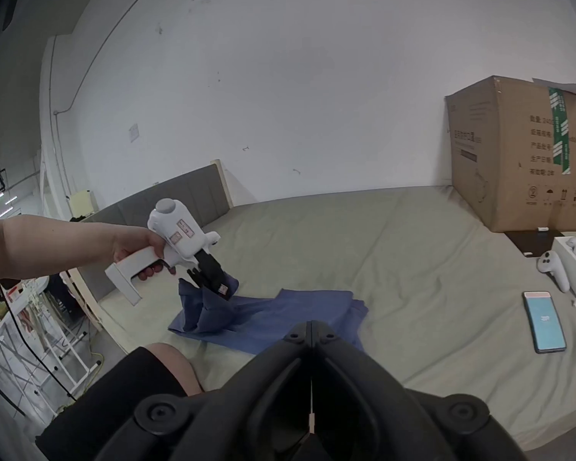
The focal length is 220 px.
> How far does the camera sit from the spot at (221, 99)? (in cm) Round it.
132 centimeters
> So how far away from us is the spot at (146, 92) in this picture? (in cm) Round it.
153 centimeters
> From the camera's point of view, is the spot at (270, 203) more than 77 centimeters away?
yes
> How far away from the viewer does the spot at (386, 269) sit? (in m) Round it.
0.51 meters
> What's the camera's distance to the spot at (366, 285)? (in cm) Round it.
48 centimeters
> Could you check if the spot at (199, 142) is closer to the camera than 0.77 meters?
no
